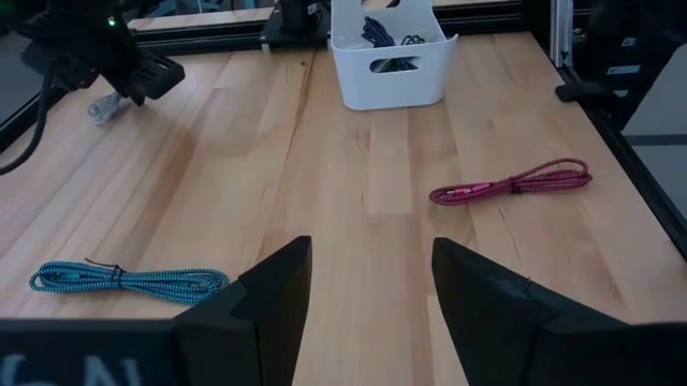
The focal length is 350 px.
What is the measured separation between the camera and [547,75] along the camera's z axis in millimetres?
447

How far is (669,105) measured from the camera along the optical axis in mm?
1601

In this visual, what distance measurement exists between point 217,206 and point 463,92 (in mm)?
324

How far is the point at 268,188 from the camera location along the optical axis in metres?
0.357

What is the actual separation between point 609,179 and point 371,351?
271 millimetres

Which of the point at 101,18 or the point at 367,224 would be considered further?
the point at 101,18

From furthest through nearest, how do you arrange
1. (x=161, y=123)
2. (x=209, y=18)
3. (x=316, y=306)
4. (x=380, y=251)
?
(x=209, y=18)
(x=161, y=123)
(x=380, y=251)
(x=316, y=306)

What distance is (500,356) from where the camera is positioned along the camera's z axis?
0.228 ft

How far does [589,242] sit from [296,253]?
284 millimetres

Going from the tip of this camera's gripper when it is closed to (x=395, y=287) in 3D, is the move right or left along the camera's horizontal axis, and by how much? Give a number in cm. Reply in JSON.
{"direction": "right", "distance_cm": 2.8}

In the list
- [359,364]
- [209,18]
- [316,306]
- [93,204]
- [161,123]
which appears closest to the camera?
[359,364]

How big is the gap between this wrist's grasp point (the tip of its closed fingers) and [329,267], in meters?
0.184

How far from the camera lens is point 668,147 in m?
1.427

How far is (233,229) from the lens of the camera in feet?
1.065

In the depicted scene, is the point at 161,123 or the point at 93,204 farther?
the point at 161,123

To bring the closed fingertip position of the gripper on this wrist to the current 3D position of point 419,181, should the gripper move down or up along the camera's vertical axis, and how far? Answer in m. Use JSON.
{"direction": "up", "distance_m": 0.034}

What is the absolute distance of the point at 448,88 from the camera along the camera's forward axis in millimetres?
449

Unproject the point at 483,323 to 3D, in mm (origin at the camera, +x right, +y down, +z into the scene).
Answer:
(30, 28, 75)

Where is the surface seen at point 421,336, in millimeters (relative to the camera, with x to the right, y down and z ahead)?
(53, 98, 243)

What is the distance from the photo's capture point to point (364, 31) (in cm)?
52.1

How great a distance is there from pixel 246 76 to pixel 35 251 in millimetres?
336

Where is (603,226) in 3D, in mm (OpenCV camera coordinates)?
(216, 25, 288)

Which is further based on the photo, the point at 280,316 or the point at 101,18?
the point at 101,18

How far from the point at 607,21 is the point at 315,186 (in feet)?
1.672

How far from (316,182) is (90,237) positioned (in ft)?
0.743

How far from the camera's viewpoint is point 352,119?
16.62 inches

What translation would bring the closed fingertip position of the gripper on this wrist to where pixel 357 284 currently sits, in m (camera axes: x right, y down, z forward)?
(-0.001, 0.050, 0.165)
